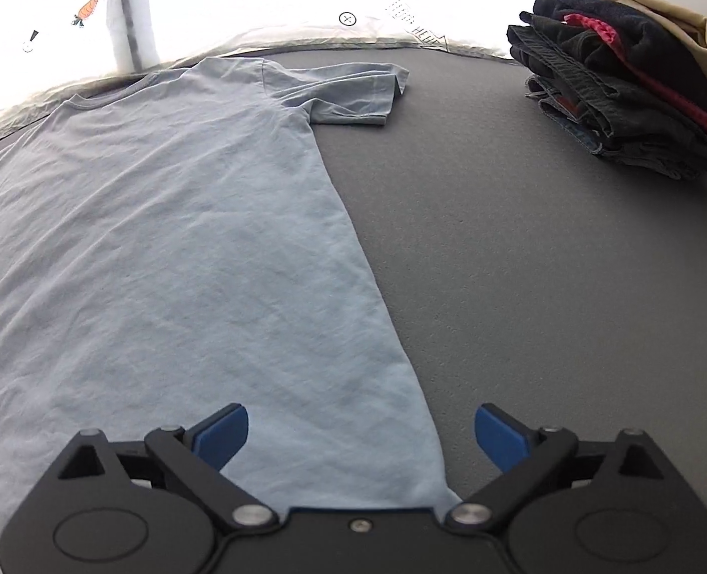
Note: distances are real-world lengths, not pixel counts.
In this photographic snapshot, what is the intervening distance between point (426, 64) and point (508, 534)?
0.610 m

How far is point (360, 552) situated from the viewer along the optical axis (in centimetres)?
4.5

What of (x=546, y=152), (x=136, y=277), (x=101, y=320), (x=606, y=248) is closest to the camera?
(x=101, y=320)

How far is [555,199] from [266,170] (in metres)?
0.258

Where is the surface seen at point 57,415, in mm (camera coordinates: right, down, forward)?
(-184, 74, 166)

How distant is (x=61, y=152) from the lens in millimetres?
340

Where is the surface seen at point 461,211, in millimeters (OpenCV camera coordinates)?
(84, -60, 280)

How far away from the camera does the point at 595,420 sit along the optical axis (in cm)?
17.7

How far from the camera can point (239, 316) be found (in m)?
0.214

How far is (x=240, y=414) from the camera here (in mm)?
121

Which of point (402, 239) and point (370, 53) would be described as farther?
point (370, 53)

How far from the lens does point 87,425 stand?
0.165 metres

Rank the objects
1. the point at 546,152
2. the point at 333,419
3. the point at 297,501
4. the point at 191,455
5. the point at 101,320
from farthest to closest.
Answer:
the point at 546,152
the point at 101,320
the point at 333,419
the point at 297,501
the point at 191,455

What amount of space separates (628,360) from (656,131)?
0.839 ft

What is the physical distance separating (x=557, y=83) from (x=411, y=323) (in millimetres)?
378

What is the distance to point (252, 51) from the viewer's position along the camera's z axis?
511 mm

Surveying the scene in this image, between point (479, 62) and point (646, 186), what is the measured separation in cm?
36.4

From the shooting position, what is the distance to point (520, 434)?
0.303 ft

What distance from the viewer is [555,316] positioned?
8.74 inches

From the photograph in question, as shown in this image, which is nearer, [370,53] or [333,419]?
[333,419]

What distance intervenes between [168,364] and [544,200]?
32.0 centimetres

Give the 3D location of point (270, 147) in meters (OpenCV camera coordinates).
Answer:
(-0.076, -0.129, 0.323)

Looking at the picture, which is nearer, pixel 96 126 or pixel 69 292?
pixel 69 292
